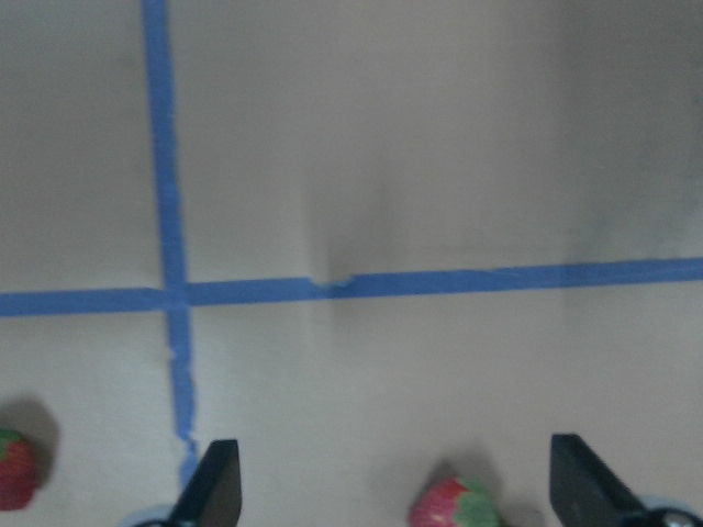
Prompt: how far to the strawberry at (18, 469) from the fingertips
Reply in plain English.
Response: Straight-line range from the fingertips to the strawberry at (18, 469): 14.8 centimetres.

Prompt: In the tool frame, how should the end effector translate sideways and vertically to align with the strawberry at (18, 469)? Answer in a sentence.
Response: The in-plane displacement from the gripper axis to the strawberry at (18, 469) amounts to 14.2 centimetres to the left and 2.5 centimetres down.

